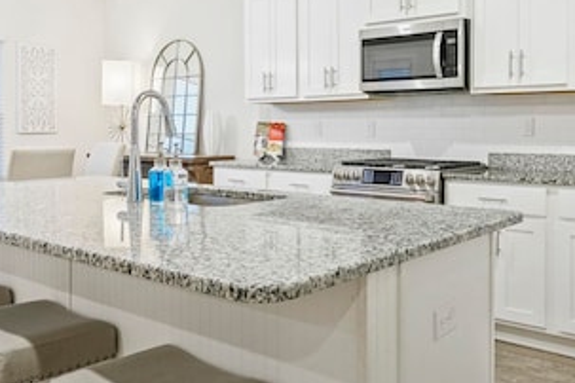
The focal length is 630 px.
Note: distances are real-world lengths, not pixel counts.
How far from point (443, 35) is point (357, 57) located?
72 cm

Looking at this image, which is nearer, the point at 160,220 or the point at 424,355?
the point at 424,355

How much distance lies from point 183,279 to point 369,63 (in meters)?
3.03

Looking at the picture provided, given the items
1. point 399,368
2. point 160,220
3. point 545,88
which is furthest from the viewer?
point 545,88

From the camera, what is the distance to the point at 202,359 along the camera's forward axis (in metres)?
1.60

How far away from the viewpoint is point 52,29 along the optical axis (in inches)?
247

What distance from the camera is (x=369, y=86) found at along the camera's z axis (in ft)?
13.0

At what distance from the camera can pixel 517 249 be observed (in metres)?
3.20

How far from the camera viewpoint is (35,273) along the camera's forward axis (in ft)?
7.17

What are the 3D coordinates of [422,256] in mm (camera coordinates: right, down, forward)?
(310, 146, 1428)

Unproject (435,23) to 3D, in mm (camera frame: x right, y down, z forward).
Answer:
(872, -987, 3551)

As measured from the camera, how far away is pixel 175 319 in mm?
1673

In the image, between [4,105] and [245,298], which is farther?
[4,105]

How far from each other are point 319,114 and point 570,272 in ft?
7.61

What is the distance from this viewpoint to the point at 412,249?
4.32 feet

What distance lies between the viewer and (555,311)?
310 cm

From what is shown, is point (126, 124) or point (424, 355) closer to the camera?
point (424, 355)

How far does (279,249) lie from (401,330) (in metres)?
0.33

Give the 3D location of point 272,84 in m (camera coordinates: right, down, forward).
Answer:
(-0.11, -0.81, 4.67)

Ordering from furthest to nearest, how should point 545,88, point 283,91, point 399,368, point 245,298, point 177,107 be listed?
point 177,107 > point 283,91 > point 545,88 > point 399,368 > point 245,298

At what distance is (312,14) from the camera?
14.2 ft

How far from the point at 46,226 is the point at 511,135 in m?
2.85

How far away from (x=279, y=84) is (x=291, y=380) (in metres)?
3.40
